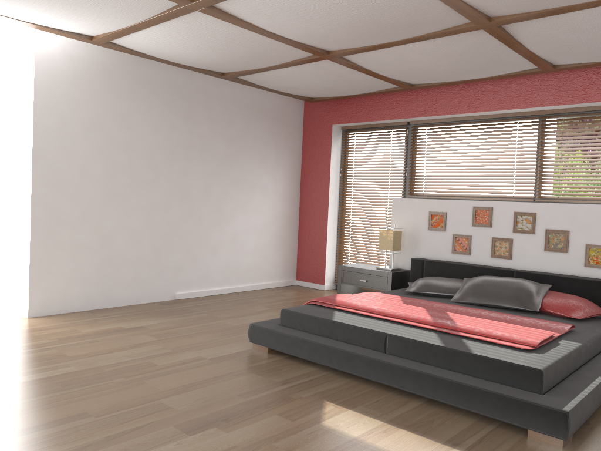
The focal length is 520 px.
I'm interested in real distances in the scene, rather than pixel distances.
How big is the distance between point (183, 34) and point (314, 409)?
292cm

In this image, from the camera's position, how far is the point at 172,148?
5.43 m

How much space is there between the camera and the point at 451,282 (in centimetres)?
471

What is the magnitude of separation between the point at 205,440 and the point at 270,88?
432 cm

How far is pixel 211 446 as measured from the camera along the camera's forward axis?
2.30 m

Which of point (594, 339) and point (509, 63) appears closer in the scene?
point (594, 339)

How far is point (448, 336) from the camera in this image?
322cm

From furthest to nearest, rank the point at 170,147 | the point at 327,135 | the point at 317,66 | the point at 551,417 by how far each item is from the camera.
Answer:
the point at 327,135
the point at 170,147
the point at 317,66
the point at 551,417

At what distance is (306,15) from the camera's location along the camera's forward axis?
343 cm

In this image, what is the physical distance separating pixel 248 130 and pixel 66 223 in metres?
2.41

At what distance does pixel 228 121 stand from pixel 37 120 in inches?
82.8

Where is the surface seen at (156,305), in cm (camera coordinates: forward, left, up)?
(526, 145, -80)

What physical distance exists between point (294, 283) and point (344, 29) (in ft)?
13.0

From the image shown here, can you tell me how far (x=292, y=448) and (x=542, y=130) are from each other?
4150mm

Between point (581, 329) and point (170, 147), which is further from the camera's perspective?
point (170, 147)

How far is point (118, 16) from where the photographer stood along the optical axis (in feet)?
12.0

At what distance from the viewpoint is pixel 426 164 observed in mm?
5961

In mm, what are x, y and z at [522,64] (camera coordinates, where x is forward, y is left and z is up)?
(4486, -1915, 1384)

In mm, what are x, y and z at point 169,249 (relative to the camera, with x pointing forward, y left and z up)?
(5488, 1377, -251)

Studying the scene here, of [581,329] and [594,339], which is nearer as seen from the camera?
[594,339]

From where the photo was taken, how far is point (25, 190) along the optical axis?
4509 millimetres

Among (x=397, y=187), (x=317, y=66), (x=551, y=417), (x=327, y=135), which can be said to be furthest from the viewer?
(x=327, y=135)

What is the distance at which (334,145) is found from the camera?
6624 mm
